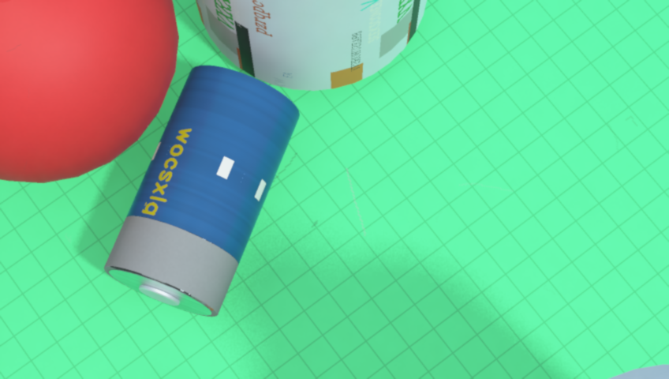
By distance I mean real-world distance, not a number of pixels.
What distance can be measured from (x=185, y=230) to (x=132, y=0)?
60 millimetres

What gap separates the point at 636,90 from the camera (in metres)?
0.415

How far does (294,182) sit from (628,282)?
0.323 feet

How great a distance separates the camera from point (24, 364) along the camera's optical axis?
392 millimetres

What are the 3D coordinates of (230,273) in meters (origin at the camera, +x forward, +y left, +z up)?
(0.379, 0.028, -0.022)

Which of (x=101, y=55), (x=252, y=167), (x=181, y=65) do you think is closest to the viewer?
(x=101, y=55)

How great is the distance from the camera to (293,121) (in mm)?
391

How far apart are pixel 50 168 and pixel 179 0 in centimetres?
8.1

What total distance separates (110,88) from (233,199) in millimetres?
45

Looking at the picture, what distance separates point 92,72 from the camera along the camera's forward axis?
0.351m

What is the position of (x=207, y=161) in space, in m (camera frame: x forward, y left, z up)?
(0.374, 0.034, 0.007)

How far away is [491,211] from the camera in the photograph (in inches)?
15.93

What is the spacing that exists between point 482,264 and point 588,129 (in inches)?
2.01

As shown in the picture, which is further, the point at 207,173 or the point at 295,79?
the point at 295,79

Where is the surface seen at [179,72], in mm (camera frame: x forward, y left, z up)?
(416, 45, 34)

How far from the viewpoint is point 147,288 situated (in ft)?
1.234

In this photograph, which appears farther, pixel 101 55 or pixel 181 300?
pixel 181 300

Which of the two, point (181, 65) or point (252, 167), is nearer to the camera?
point (252, 167)

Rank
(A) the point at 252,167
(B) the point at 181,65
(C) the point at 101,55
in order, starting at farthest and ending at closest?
(B) the point at 181,65
(A) the point at 252,167
(C) the point at 101,55

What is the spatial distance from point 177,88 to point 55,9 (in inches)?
2.90

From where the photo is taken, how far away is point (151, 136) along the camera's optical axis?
41.1 centimetres

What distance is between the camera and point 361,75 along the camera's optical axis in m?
0.406

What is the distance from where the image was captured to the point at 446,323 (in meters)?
0.395
